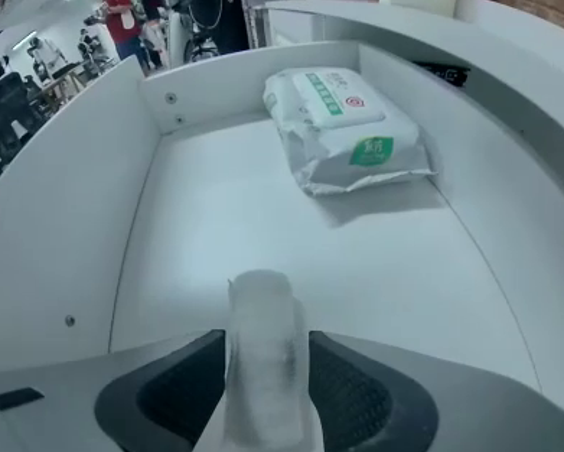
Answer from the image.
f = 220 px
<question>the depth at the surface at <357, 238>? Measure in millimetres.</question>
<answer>160 mm or so.</answer>
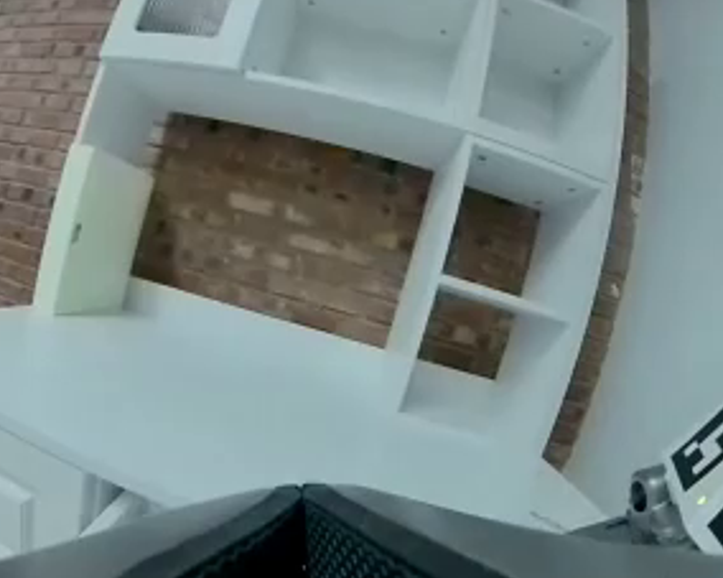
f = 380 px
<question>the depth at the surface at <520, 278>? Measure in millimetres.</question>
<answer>963 mm or so.</answer>
